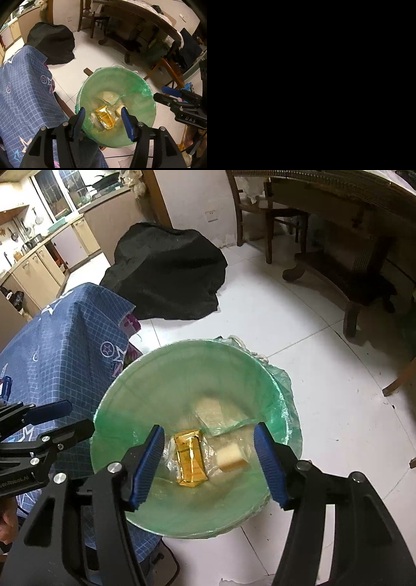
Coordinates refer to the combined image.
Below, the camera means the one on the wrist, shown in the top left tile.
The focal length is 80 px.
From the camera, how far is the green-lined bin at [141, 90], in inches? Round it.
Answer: 10 in
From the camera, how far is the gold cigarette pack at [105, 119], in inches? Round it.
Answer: 11 in
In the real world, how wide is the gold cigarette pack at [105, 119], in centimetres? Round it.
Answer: 5 cm
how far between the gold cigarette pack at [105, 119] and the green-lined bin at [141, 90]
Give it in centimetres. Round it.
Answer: 17 cm
